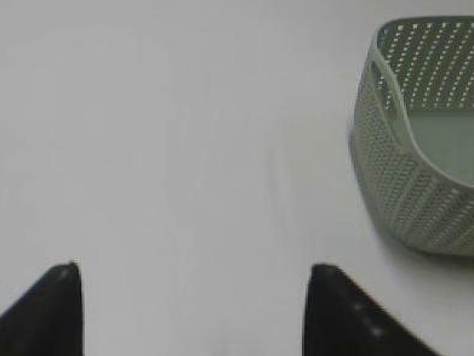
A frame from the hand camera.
Give me the depth of the basket at x=464, y=162. Use cm.
43 cm
Checking alignment with the basket at x=464, y=162: does the arm go left or right?
right
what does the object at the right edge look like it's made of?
It looks like moulded plastic.
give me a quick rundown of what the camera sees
A mostly empty, pale, plain surface fills the view. A grey-green basket with a perforated side is partly cut off at the right edge. Two dark, blurry shapes, probably the gripper's fingers, poke in at the bottom.
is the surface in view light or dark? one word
Light
